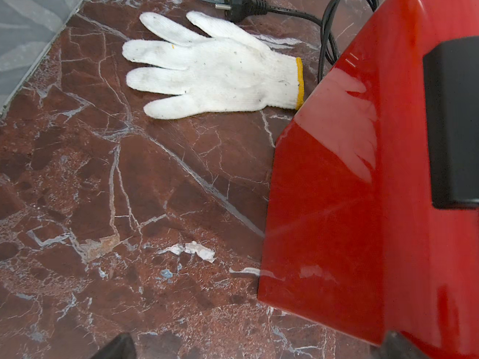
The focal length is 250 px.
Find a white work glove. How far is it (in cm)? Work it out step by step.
Position in the image: (224, 72)
Opposite edges: (210, 16), (215, 112)
Span in pixels = sqrt((215 - 210)**2 + (112 - 16)**2) = 96 px
Real span ~ 11.8 cm
Distance = focal length * real span / span in pixels = 250 * 11.8 / 96 = 30.7 cm
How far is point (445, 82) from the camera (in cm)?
10.4
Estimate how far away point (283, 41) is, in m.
0.337
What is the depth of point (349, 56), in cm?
17.3
